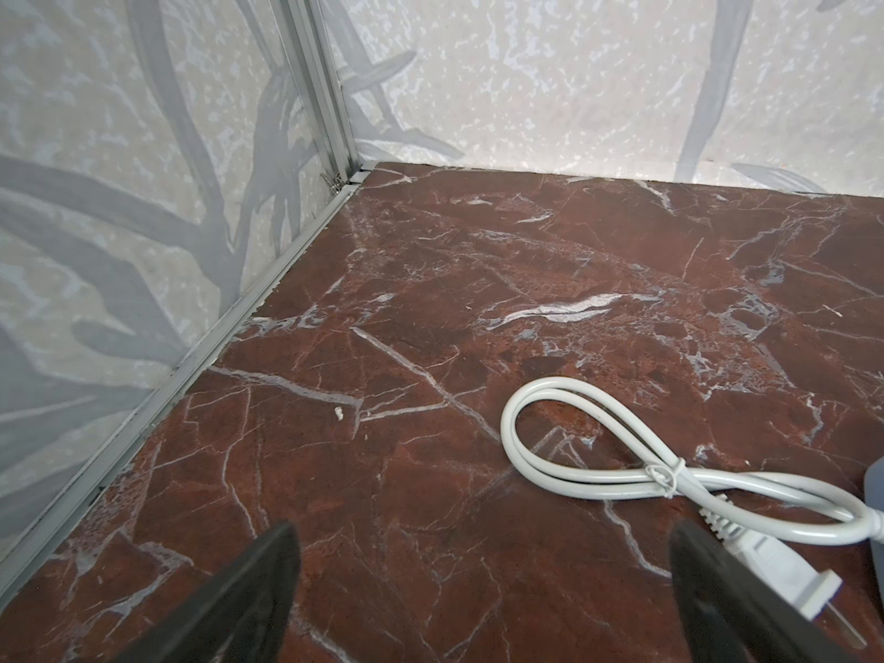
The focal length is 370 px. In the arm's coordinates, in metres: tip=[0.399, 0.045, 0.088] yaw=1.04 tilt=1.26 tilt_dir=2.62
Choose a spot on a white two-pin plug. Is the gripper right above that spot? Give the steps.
White two-pin plug: pixel (782, 579)
Where the gripper would land: (489, 614)
Offset right in the image ≈ 0.111 m
Offset up in the image ≈ 0.006 m
Image right, in the arm's axes = (cos(yaw), sin(yaw)) = (cos(1.04), sin(1.04)) = (0.506, 0.862)
Image up, in the arm's axes = (-sin(yaw), cos(yaw)) = (-0.862, 0.506)
Move = offset right × image right + offset up × image up = 0.111 × (0.506, 0.862) + 0.006 × (-0.862, 0.506) = (0.051, 0.099) m
New position = tip + move = (0.399, 0.045) + (0.051, 0.099) = (0.450, 0.144) m
Distance to move = √(0.051² + 0.099²) = 0.111 m
Lined up (within 0.02 m)? 0.111 ≥ 0.02, so no
